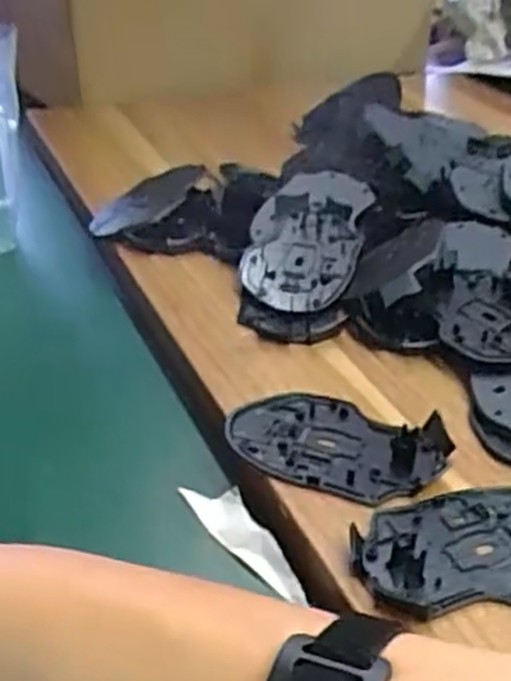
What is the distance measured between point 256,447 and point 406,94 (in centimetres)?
63.9

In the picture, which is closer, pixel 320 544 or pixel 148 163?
pixel 320 544

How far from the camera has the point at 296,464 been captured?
1.432 ft

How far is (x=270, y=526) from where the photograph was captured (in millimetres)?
417

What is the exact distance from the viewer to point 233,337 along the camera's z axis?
541 mm

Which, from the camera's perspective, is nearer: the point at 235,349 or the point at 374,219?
the point at 235,349

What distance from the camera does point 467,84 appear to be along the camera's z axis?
1.008m

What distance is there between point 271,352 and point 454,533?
17.7cm

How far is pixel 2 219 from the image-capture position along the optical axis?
668mm

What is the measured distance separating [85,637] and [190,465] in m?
0.187

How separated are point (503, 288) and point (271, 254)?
159 mm

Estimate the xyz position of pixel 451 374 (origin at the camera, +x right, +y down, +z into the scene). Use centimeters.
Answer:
(11.6, 2.0, 50.7)

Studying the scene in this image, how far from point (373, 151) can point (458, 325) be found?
10.12 inches

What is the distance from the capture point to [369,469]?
0.430 metres

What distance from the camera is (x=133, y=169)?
0.819m

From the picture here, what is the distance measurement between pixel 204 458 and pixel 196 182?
0.934 ft

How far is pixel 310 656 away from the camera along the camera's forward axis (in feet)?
0.858

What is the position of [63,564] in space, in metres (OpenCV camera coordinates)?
(-0.072, 0.084, 0.318)

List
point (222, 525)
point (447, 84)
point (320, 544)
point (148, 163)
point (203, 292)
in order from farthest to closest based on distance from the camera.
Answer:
point (447, 84) → point (148, 163) → point (203, 292) → point (222, 525) → point (320, 544)

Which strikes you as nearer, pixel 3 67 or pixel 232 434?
pixel 232 434

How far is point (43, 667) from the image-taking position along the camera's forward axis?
0.291 m

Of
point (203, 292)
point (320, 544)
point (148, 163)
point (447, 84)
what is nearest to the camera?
point (320, 544)

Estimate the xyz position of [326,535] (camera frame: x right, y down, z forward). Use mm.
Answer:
(33, 90, 393)
